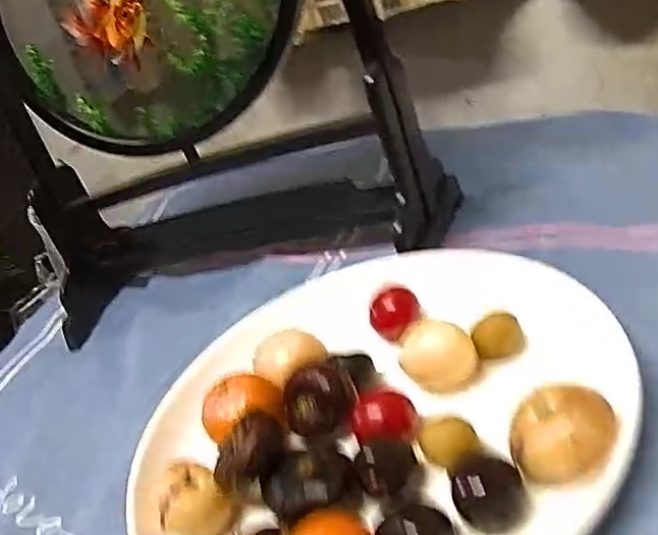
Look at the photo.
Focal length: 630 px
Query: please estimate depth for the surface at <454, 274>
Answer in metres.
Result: 0.363 meters
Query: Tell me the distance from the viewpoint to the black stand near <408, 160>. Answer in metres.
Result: 0.417 meters
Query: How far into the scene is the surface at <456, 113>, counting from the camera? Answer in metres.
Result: 1.102 meters
